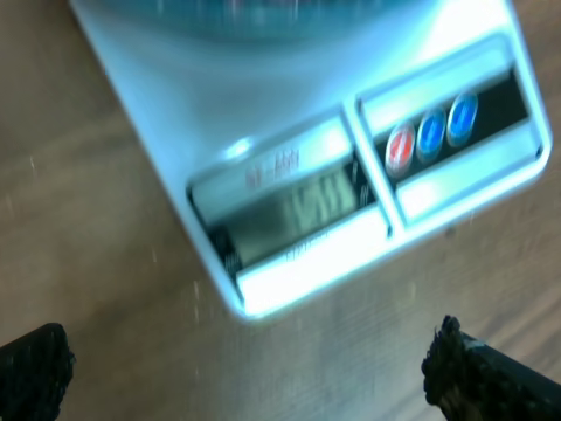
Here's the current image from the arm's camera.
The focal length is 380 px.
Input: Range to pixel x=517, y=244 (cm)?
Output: 18.2 cm
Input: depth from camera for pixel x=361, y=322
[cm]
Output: 17.4 cm
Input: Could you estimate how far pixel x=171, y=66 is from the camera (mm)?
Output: 138 mm
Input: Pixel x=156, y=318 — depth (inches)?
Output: 6.4 in
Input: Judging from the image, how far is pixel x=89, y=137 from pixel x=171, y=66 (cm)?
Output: 5.0 cm
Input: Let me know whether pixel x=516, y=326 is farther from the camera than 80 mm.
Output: yes
